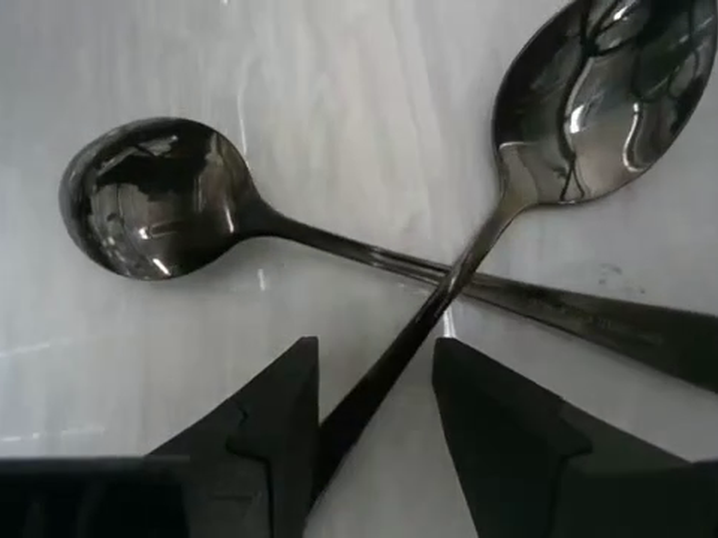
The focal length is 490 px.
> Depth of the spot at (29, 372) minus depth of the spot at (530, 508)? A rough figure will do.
Roughly 4cm.
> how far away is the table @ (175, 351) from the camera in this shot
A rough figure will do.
Roughly 11cm.
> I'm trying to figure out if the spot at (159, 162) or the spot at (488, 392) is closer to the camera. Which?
The spot at (488, 392).
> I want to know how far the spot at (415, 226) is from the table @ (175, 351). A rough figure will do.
Roughly 6cm.
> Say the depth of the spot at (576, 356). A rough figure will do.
Roughly 11cm.
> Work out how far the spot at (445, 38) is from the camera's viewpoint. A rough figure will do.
Roughly 11cm.
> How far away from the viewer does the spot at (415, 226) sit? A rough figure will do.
Roughly 11cm.
